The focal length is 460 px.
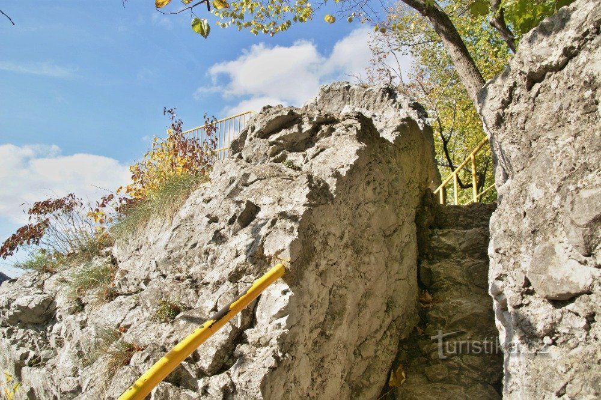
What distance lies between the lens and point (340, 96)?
285 inches

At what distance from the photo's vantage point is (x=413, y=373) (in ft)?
14.8

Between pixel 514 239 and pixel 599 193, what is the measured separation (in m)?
0.71

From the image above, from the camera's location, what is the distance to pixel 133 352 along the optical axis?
382 cm

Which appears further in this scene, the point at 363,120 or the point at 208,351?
the point at 363,120

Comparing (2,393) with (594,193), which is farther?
(2,393)

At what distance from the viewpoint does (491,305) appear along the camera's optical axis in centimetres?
484

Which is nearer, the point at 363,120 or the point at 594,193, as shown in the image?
the point at 594,193

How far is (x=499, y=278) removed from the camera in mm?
3633

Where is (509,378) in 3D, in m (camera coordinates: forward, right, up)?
(3.43, 1.54, -1.31)

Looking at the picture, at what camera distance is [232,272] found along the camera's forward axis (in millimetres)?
3746

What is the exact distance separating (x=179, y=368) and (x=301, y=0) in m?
6.87

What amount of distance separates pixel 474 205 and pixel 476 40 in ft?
34.7

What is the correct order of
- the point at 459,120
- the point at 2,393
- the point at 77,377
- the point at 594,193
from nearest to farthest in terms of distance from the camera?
the point at 594,193 → the point at 77,377 → the point at 2,393 → the point at 459,120

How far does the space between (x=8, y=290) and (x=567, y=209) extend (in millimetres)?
7600

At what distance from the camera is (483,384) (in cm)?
422

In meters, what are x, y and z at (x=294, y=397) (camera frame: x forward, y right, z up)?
(3.31, -0.05, -1.41)

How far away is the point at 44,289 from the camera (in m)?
6.70

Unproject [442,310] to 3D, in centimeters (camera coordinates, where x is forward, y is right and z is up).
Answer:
(501, 153, -119)

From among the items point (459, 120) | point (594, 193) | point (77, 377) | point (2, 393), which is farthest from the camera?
point (459, 120)

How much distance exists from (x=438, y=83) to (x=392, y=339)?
1242 centimetres

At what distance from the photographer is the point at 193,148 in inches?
339

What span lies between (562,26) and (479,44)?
1173 centimetres
